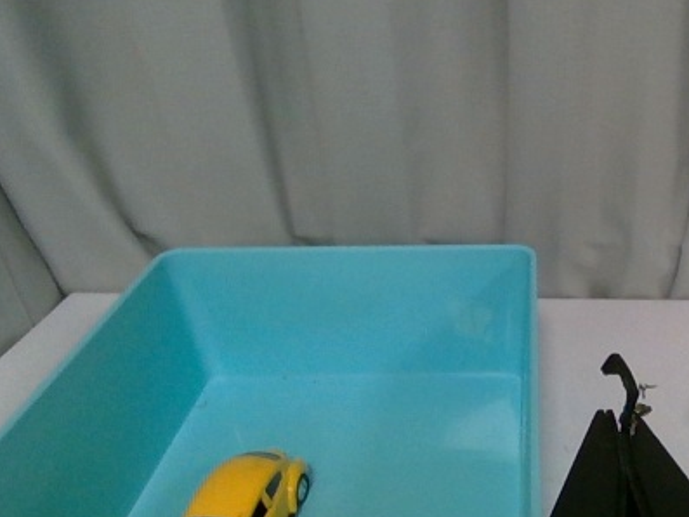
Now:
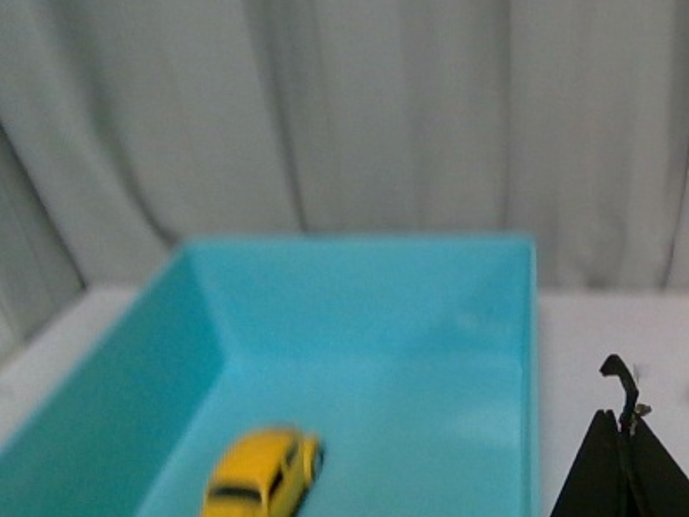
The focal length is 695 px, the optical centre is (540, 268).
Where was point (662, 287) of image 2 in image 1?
[668, 294]
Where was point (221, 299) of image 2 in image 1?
[202, 311]
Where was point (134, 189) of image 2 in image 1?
[111, 194]
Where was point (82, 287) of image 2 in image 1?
[60, 296]
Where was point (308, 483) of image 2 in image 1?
[292, 512]
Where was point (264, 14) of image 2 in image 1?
[245, 8]
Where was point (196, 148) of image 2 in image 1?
[176, 150]
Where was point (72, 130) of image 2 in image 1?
[42, 132]
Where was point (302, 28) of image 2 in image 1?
[287, 23]
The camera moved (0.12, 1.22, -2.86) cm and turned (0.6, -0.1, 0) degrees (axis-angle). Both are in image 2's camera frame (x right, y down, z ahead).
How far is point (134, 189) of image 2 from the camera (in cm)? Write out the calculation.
Match in image 1: (111, 194)
Lens distortion: small
Corrected for the turn = (111, 194) rotated by (-0.6, 0.1, 0) degrees = (113, 201)
Shift in x = 113 - 134 = -21 px
Pixels from centre = 113 - 540 = -427 px
Depth = (focal length * move right - pixels from centre * move ahead) / shift = (695 * 0.12 - (-427) * (-2.86)) / (-21) = (83.4 - 1221.22) / (-21) = -1137.82 / (-21) = 54.2 cm
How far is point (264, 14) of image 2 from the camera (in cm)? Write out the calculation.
Match in image 1: (245, 8)
Lens distortion: small
Corrected for the turn = (245, 8) rotated by (-0.6, 0.1, 0) degrees = (248, 16)
Shift in x = 248 - 264 = -16 px
Pixels from centre = 248 - 540 = -292 px
Depth = (focal length * move right - pixels from centre * move ahead) / shift = (695 * 0.12 - (-292) * (-2.86)) / (-16) = (83.4 - 835.12) / (-16) = -751.72 / (-16) = 47.0 cm
